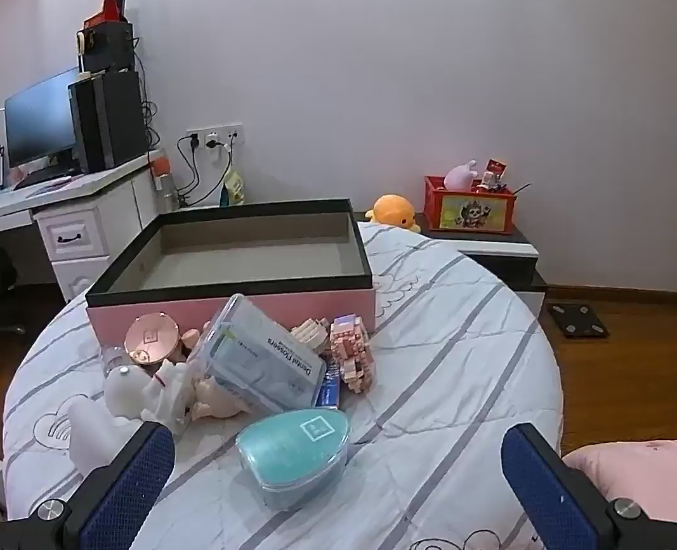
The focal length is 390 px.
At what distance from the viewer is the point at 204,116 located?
1.461 meters

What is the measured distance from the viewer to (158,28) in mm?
1273

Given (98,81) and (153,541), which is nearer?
(153,541)

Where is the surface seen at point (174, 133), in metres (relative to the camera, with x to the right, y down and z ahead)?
(-0.688, -0.616, 1.490)

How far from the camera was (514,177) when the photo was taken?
1.527 meters

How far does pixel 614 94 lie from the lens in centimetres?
129.8

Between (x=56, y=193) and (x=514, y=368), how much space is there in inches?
54.27

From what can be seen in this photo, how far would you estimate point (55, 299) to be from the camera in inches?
71.97

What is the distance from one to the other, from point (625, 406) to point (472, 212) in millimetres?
933

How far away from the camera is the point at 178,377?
0.817ft

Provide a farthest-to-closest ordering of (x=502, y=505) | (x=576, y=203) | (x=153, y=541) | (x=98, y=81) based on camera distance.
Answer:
(x=576, y=203) → (x=98, y=81) → (x=502, y=505) → (x=153, y=541)

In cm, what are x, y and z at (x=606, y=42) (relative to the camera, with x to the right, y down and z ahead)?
(116.9, -107.1, 119.4)

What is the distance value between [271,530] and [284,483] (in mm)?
34

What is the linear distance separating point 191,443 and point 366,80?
1459 millimetres

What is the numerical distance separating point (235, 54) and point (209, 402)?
1494 mm

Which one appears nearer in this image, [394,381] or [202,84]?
[394,381]

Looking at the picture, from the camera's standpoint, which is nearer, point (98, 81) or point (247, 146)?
point (98, 81)

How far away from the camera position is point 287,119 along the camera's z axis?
1.468 meters

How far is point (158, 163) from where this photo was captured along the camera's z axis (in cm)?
143.2

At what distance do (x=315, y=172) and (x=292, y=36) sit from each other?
0.576 metres

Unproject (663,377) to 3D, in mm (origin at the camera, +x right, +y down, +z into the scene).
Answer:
(1381, 387, 1189)

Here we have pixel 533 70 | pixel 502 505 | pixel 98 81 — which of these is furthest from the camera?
pixel 533 70

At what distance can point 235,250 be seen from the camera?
1.725 ft
